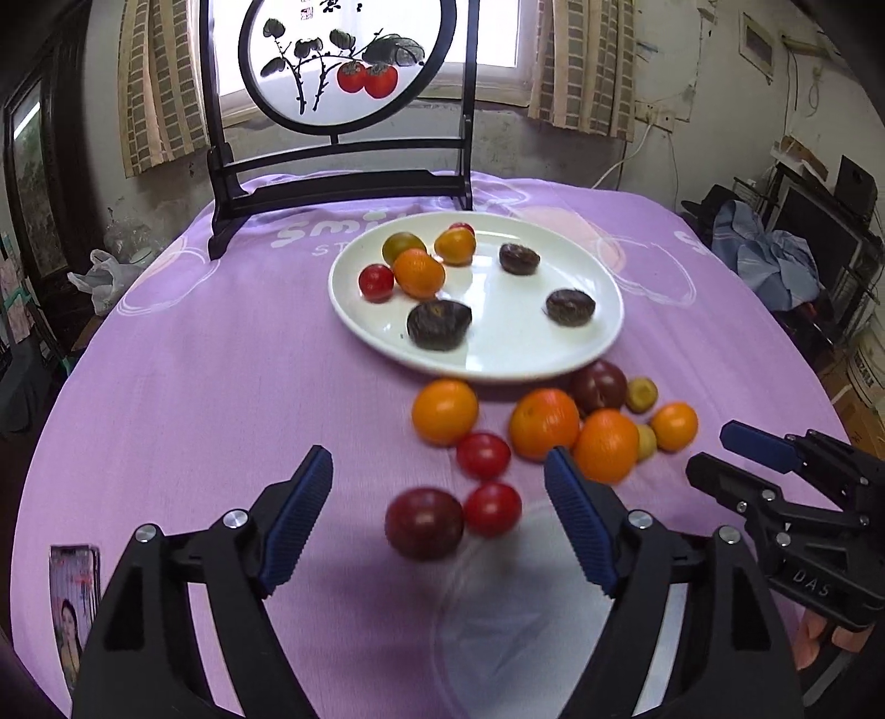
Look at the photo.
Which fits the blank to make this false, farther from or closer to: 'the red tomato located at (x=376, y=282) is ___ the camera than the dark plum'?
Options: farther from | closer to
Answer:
closer to
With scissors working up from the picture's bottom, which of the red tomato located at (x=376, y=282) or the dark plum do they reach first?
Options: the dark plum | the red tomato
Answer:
the dark plum
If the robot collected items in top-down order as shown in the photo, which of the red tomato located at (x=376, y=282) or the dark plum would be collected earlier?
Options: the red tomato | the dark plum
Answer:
the red tomato
